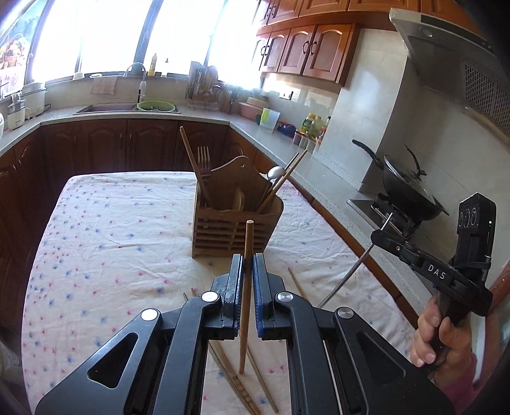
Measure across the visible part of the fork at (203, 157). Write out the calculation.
True span: about 5.4 cm
Edges: (203, 146), (205, 177)
Apparent span = sqrt((205 - 203)^2 + (177 - 146)^2) = 31 px
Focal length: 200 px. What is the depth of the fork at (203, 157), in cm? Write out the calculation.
Distance = focal length * true span / apparent span = 200 * 5.4 / 31 = 34.8 cm
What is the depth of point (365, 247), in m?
0.49
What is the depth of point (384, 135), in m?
0.67
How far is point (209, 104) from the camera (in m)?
1.51
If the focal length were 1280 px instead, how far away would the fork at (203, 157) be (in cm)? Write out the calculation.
Distance = focal length * true span / apparent span = 1280 * 5.4 / 31 = 223.0 cm
